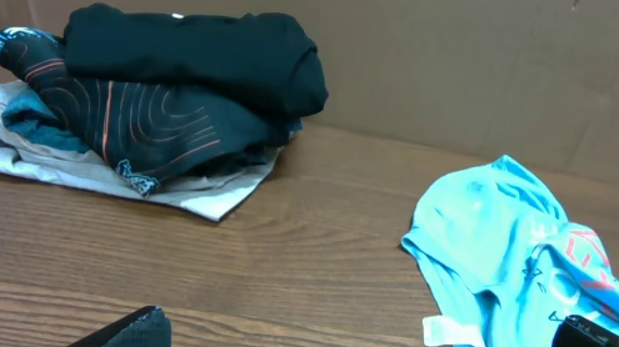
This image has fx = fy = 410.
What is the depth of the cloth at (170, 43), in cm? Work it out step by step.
Physical size ≈ 23.6 cm
Endpoints: (69, 23), (322, 74)
Size in pixels = sqrt((322 - 69)^2 + (74 - 23)^2) = 258 px
Depth = focal length * physical size / size in pixels = 410 * 23.6 / 258 = 37.5 cm
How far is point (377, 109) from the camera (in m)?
0.61
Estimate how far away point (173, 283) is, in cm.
30.3
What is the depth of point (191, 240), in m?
0.35
